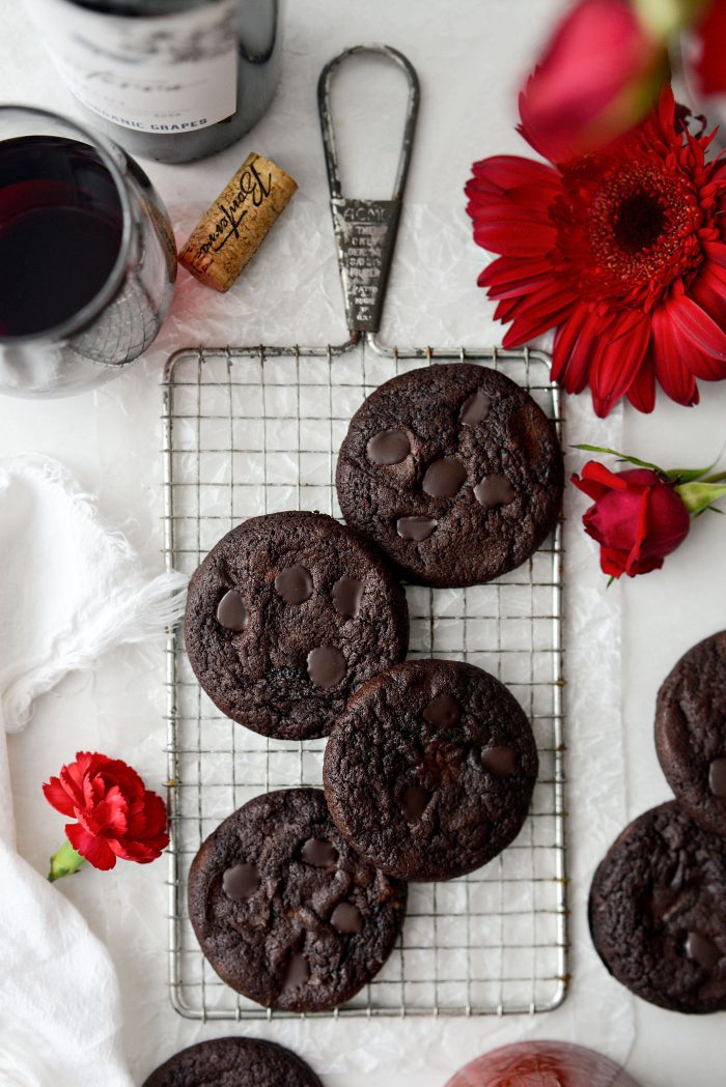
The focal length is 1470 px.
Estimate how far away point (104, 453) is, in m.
0.526
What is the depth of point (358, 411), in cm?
52.0
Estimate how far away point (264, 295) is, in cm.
52.5
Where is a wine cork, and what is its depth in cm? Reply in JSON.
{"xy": [238, 223], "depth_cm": 50.8}
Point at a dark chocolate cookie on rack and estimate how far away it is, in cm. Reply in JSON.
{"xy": [292, 622], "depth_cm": 50.9}
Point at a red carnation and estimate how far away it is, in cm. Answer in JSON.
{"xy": [106, 814], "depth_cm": 50.2}
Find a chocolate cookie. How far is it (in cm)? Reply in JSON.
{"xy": [430, 769], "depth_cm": 50.7}
